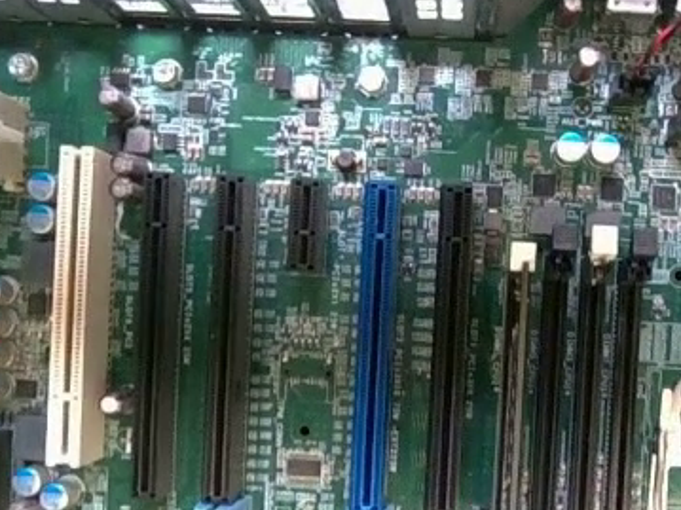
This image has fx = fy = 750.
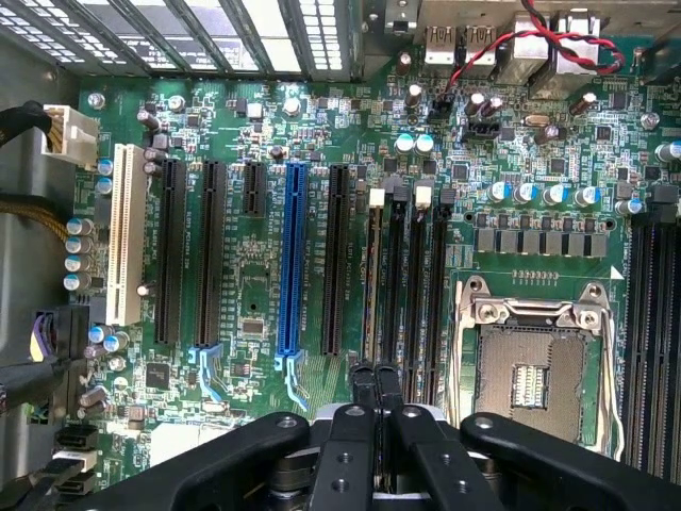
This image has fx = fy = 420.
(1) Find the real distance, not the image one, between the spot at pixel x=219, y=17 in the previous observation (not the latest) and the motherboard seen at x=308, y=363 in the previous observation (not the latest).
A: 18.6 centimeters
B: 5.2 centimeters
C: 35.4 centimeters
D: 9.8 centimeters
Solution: D
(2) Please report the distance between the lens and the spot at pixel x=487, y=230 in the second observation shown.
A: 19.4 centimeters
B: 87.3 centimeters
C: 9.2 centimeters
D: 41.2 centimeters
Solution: A
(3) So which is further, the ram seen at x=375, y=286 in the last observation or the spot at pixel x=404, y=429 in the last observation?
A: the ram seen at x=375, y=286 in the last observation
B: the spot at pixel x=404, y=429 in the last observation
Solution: A
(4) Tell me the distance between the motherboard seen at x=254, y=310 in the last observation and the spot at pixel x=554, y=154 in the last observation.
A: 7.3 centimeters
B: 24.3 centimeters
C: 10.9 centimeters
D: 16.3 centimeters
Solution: D
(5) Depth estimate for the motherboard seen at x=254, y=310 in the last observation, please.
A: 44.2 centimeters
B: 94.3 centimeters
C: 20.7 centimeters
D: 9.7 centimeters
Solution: C
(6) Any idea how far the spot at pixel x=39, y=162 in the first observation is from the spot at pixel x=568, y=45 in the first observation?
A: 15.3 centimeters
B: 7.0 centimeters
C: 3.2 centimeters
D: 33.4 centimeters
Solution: A
